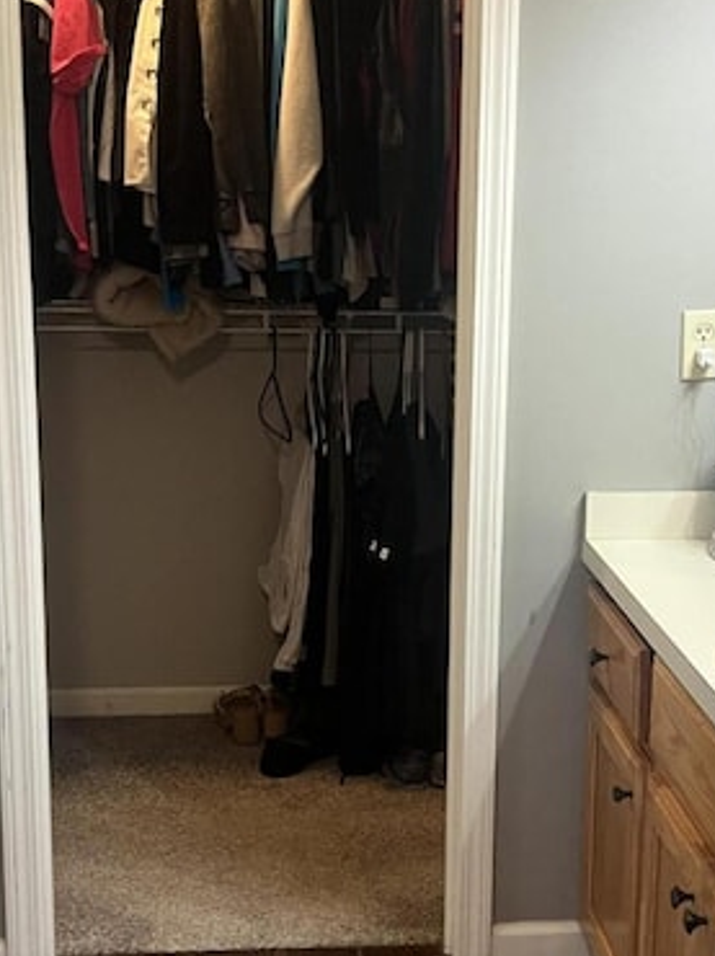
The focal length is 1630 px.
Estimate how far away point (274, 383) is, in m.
4.316
